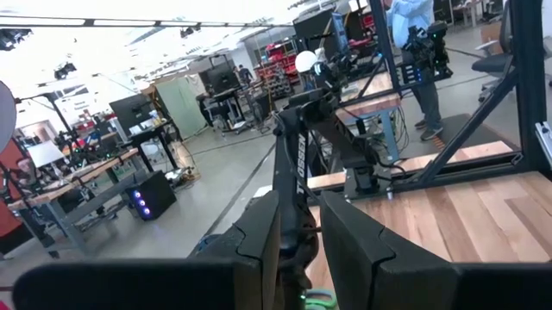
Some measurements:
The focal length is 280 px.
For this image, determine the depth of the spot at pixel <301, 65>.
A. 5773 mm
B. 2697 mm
B
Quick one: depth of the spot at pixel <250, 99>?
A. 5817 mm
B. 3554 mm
A
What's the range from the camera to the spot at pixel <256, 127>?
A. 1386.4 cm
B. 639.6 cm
B
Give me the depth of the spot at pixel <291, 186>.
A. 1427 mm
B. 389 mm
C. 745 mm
B
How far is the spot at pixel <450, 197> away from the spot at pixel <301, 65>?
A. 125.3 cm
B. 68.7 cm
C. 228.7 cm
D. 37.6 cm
C
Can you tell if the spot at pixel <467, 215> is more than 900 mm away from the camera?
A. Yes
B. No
B
